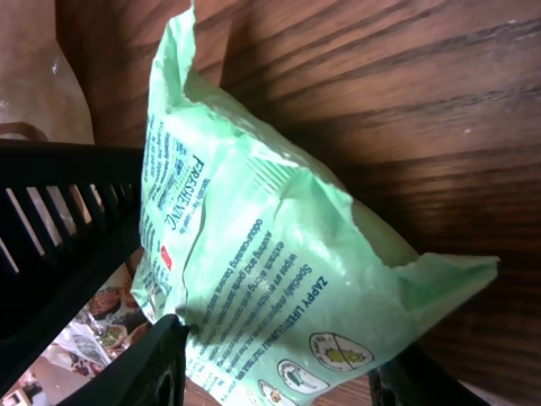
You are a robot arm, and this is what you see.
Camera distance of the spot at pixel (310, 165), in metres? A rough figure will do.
0.07 metres
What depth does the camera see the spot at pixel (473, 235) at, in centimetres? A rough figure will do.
7 centimetres
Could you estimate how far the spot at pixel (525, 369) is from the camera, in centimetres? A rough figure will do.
7 centimetres
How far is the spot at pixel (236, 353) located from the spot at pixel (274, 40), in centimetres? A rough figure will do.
7 centimetres
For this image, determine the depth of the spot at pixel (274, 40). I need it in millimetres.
83 millimetres
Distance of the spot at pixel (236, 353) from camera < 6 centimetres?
no
